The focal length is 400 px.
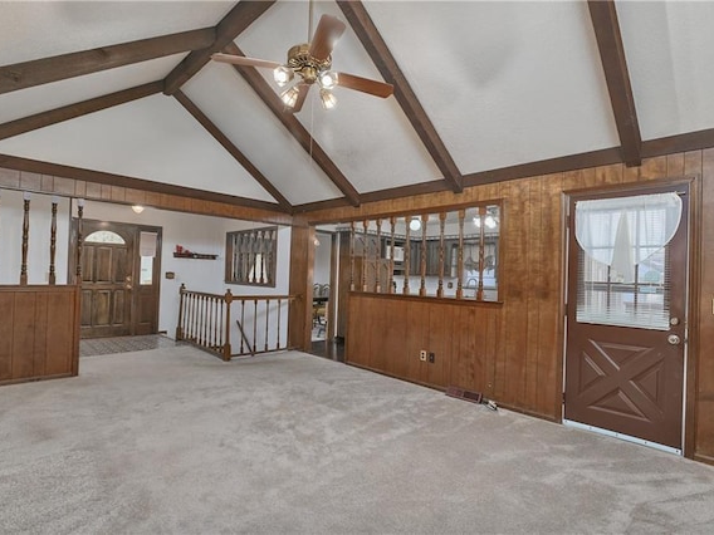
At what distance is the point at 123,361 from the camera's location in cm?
551

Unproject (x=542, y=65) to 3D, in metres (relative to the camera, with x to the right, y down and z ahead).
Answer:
(1.41, -1.53, 3.03)

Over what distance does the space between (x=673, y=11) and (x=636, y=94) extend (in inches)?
22.8

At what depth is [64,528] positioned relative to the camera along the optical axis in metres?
1.97

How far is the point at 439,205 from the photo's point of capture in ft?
15.4

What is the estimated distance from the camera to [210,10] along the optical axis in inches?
131

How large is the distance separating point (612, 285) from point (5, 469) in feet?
15.4

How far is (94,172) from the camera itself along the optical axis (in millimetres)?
4677

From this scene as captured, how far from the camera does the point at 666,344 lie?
320cm

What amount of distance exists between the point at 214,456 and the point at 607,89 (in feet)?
12.8

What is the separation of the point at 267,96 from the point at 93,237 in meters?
4.74

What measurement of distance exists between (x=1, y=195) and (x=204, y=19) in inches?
128

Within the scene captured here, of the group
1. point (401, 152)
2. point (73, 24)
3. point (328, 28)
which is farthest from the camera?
point (401, 152)

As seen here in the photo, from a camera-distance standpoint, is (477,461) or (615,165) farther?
(615,165)

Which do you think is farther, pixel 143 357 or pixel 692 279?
pixel 143 357

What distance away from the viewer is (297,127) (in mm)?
4755

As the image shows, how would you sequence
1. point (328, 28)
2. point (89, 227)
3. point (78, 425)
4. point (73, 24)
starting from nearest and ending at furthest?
point (328, 28) < point (73, 24) < point (78, 425) < point (89, 227)

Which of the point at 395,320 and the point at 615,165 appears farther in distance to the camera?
the point at 395,320

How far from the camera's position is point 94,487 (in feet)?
7.66

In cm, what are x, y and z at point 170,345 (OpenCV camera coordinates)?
(-316, 133, 668)

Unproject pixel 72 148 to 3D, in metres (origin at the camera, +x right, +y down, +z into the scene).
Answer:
(-3.23, -1.34, 4.47)

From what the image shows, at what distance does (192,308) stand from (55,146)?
343 centimetres

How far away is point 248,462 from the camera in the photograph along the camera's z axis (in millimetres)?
2707
